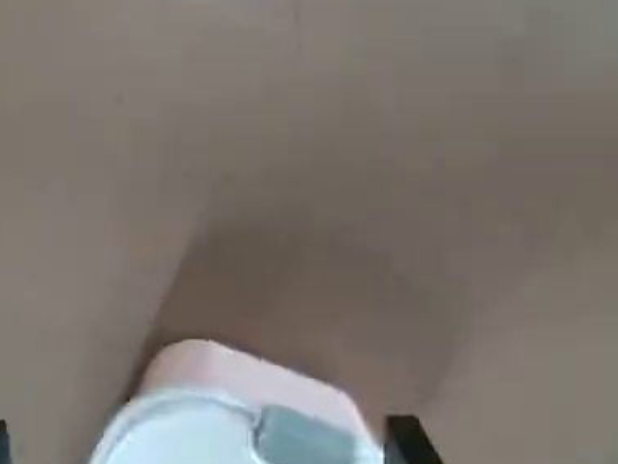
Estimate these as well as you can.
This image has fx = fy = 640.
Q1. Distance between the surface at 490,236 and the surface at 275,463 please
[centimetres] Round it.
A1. Measured point to point, the surface at 490,236 and the surface at 275,463 are 27 centimetres apart.

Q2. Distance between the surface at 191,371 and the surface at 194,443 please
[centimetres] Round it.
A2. Measured point to point, the surface at 191,371 and the surface at 194,443 are 6 centimetres apart.

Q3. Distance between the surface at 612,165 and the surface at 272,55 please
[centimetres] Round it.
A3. Measured point to point, the surface at 612,165 and the surface at 272,55 are 30 centimetres apart.

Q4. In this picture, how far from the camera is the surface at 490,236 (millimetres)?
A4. In this image, the depth of the surface at 490,236 is roughly 552 millimetres.

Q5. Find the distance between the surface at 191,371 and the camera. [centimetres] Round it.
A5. The z-distance from the camera to the surface at 191,371 is 45 centimetres.

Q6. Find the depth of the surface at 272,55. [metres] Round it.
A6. Measured from the camera, the surface at 272,55 is 0.48 metres away.

